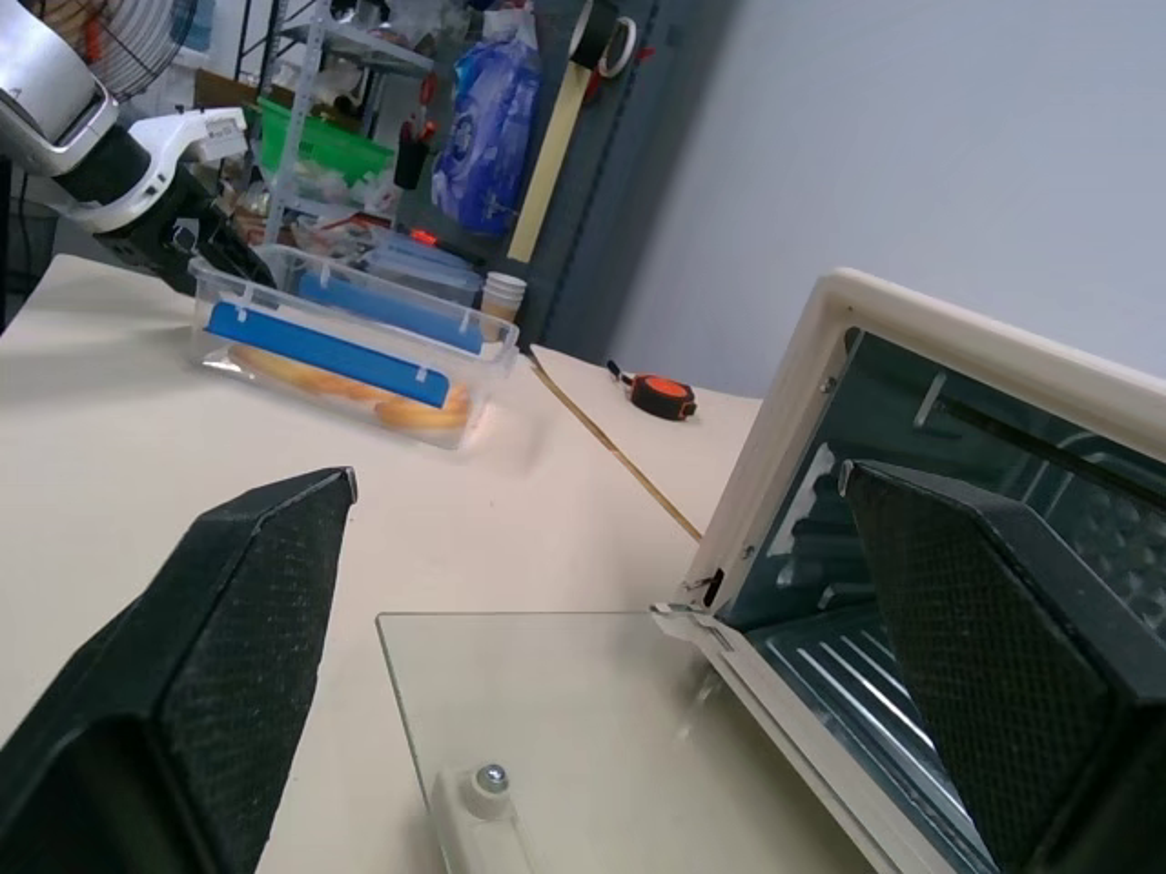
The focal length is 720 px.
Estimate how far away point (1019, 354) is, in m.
0.214
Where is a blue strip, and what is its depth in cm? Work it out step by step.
Position in the image: (274, 335)
Opposite edges: (212, 315), (447, 392)
Size in the image = √((447 − 212)² + (392 − 315)²) = 247 px
Real size ≈ 14.7 cm
Distance = focal length × real size / size in the image = 720 × 14.7 / 247 = 42.9 cm
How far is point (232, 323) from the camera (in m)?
0.429
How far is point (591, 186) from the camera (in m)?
1.061
